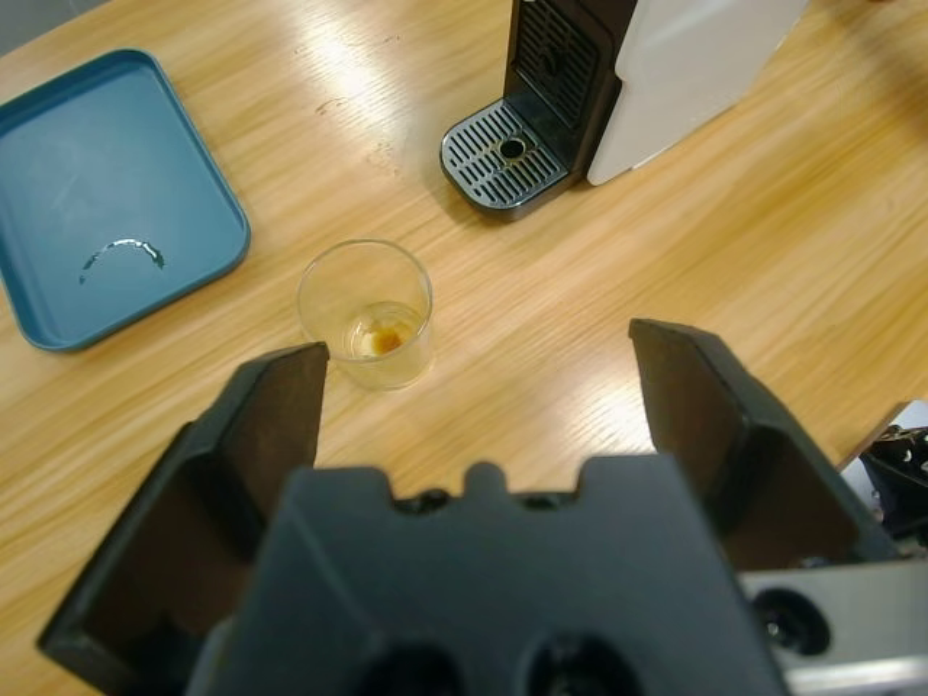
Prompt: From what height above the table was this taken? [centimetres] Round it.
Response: 30 cm

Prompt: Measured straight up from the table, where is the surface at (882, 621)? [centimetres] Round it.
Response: 25 cm

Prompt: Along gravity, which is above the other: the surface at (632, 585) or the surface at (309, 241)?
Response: the surface at (632, 585)

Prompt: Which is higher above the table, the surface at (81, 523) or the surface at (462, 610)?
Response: the surface at (462, 610)

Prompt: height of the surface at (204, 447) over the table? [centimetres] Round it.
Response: 22 cm

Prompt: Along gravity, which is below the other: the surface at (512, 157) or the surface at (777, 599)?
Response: the surface at (512, 157)

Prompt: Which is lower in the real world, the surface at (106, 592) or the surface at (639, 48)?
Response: the surface at (639, 48)

